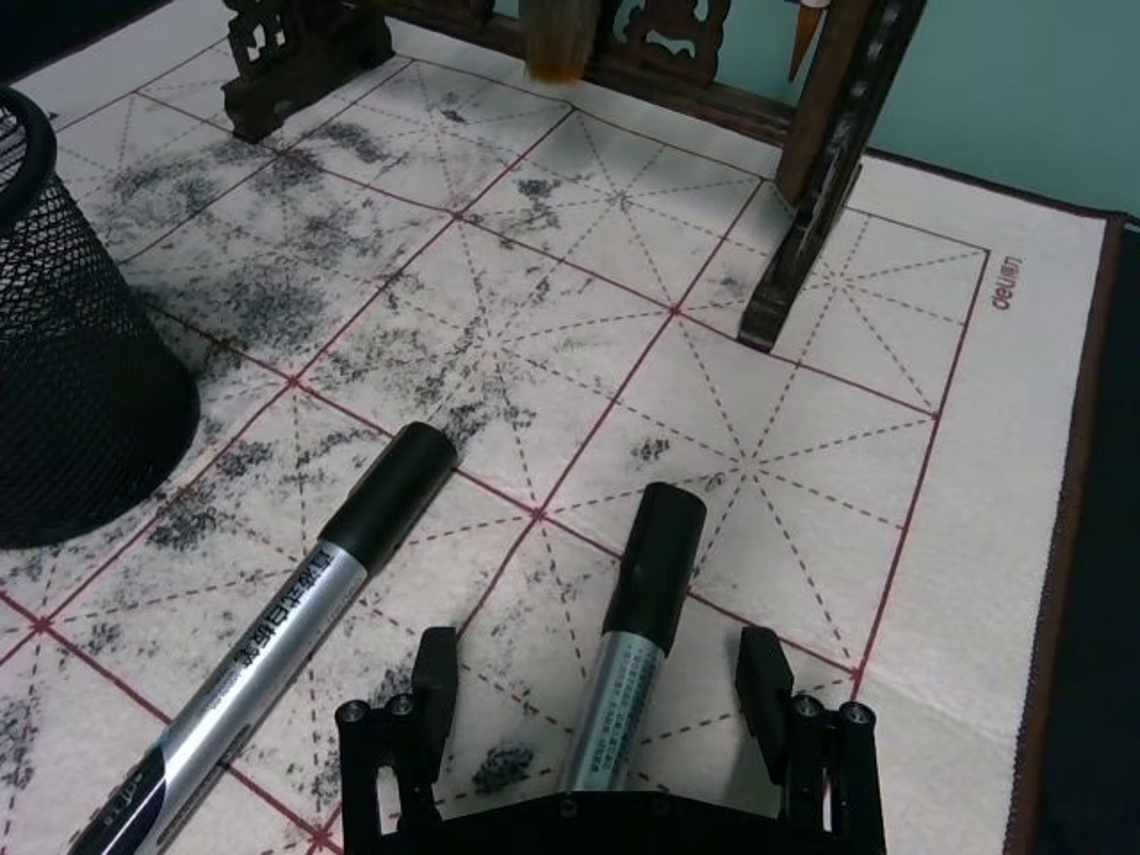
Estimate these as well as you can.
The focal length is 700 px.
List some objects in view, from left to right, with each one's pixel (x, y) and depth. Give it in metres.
black mesh pen holder: [97, 410]; 0.186 m
silver black marker: [150, 806]; 0.153 m
dark wooden brush rack: [291, 56]; 0.315 m
white calligraphy mat: [558, 284]; 0.267 m
silver black marker: [640, 622]; 0.175 m

